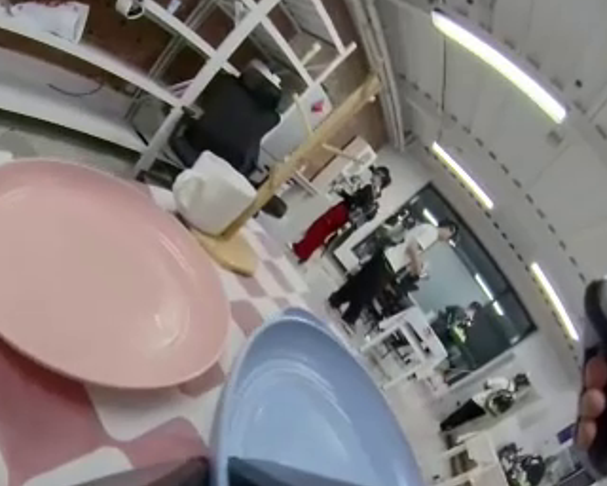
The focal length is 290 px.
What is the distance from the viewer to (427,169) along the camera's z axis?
6.021 meters

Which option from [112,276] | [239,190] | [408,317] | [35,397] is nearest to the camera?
[35,397]

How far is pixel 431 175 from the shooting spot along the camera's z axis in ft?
19.635

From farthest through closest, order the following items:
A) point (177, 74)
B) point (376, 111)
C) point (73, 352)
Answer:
point (376, 111) → point (177, 74) → point (73, 352)

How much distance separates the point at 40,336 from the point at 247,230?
20.28 inches

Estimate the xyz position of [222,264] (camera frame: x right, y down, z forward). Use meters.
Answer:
(-0.115, 0.029, 0.405)

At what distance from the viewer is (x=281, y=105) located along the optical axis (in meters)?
2.797

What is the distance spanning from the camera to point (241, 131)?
2133mm

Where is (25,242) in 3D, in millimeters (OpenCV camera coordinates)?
(-204, -15, 153)

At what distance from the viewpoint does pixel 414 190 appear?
19.803 feet

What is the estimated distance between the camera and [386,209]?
613.7 cm

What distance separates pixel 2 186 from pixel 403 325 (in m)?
3.317

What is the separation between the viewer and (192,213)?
1.269 feet

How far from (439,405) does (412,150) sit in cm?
486.0

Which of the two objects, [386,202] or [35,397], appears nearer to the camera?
[35,397]

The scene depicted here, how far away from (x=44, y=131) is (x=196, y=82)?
108.3cm

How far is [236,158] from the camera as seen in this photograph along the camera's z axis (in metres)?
2.179

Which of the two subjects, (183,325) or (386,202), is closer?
(183,325)

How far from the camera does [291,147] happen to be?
3285mm

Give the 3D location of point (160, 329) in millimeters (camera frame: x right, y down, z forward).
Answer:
(-118, 70, 209)

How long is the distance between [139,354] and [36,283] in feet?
0.302

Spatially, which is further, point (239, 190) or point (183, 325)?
point (239, 190)

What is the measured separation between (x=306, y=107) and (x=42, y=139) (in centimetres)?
236.0
